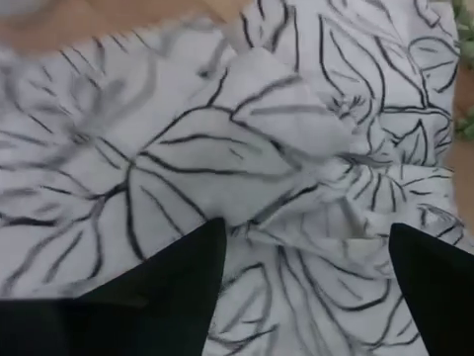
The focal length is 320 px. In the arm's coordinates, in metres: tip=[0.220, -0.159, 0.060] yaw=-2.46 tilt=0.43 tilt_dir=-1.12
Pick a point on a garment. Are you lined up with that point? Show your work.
Garment: at (264, 123)
Where the gripper would land: (305, 232)
Gap right in the image ~ -0.016 m
Gap up in the image ~ 0.034 m
Image right, in the arm's axes = (cos(yaw), sin(yaw)) = (cos(-2.46), sin(-2.46)) = (-0.777, -0.630)
Image up, in the arm's axes = (-sin(yaw), cos(yaw)) = (0.630, -0.777)
Move = gap right * image right + gap up * image up = -0.016 * (-0.777, -0.630) + 0.034 * (0.630, -0.777) = (0.034, -0.016) m
New position = tip + move = (0.220, -0.159) + (0.034, -0.016) = (0.254, -0.175) m
Distance to move = sqrt(0.034**2 + (-0.016)**2) = 0.038 m
Lined up (within 0.02 m)? 0.038 >= 0.02, so no
